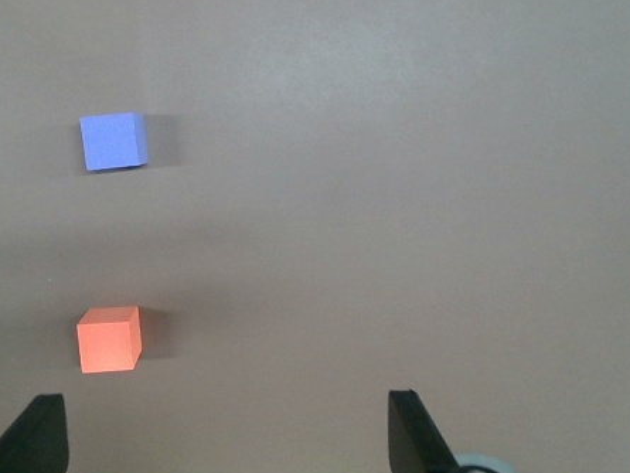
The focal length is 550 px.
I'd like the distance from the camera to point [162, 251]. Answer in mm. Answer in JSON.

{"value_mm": 683}

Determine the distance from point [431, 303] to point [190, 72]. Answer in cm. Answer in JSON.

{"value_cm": 42.2}

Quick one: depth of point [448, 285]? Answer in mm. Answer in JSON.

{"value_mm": 729}

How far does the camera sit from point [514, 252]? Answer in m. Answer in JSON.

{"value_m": 0.730}

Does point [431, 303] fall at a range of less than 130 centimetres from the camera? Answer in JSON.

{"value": true}

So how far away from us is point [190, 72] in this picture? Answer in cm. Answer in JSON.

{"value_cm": 64.0}

